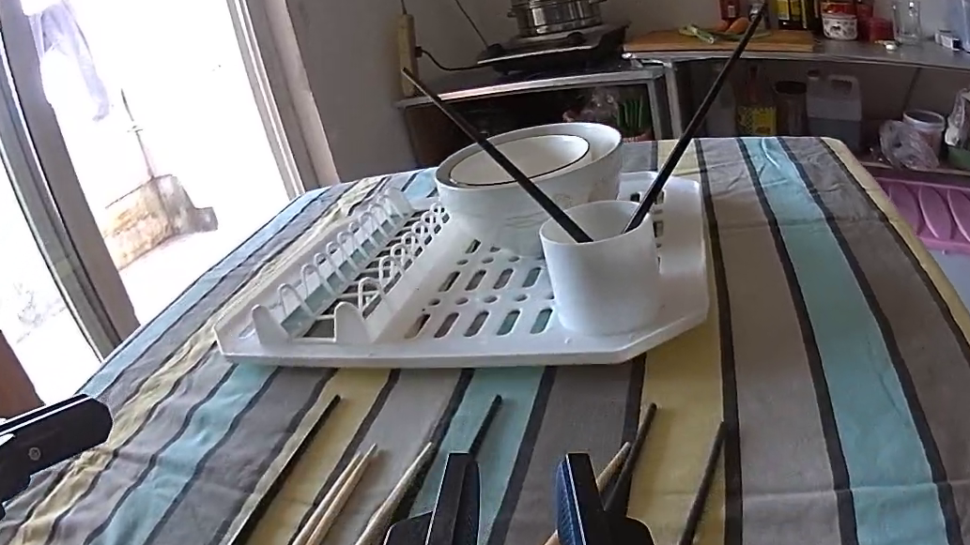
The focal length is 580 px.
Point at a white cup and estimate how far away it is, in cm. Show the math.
Location: (608, 284)
Endpoints: (549, 279), (657, 258)
Span in pixels = √((657 - 549)² + (279 - 258)²) = 110 px
True span ≈ 6.4 cm
Distance = focal length × true span / span in pixels = 580 × 6.4 / 110 = 33.7 cm
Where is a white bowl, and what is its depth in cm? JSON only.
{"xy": [498, 216], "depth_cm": 41.7}
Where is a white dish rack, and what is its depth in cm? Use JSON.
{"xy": [399, 288], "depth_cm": 43.8}
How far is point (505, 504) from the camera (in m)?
0.264
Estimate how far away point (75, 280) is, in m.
0.916
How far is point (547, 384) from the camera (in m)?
0.332
